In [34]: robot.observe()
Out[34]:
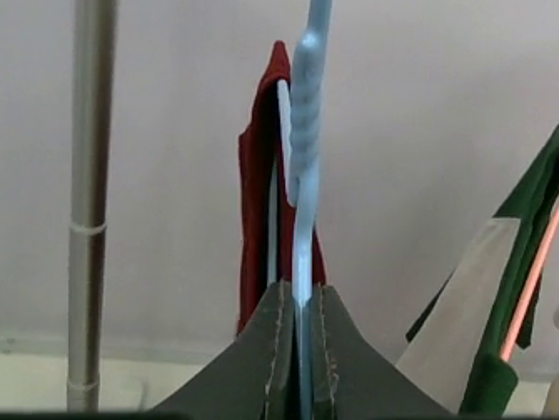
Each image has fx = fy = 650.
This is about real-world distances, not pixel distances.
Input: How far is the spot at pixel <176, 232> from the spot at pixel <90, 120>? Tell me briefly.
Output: It comes to 39.2 cm.
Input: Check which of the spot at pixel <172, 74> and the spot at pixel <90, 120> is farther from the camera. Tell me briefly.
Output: The spot at pixel <172, 74> is farther.
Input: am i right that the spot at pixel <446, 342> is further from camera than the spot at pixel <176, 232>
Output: no
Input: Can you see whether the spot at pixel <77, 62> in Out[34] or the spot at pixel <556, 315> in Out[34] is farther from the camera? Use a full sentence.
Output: The farther one is the spot at pixel <556, 315> in Out[34].
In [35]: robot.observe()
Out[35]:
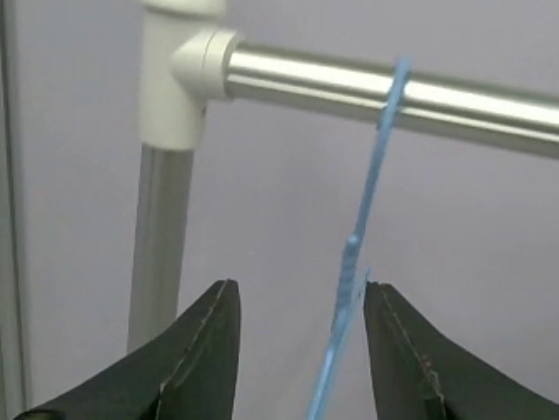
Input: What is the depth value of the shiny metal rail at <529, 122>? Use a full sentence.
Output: The camera is 19.9 cm from the shiny metal rail at <529, 122>.
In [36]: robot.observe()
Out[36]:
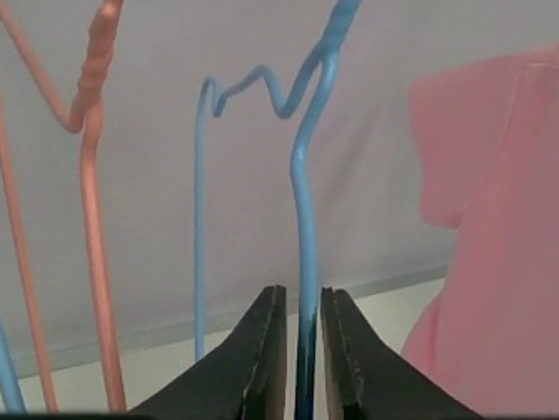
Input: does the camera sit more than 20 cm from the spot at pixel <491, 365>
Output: yes
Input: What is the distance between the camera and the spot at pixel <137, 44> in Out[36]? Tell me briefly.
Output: I'd say 47.4 cm.
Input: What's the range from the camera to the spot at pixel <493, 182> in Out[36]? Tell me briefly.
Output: 48.8 cm or so.
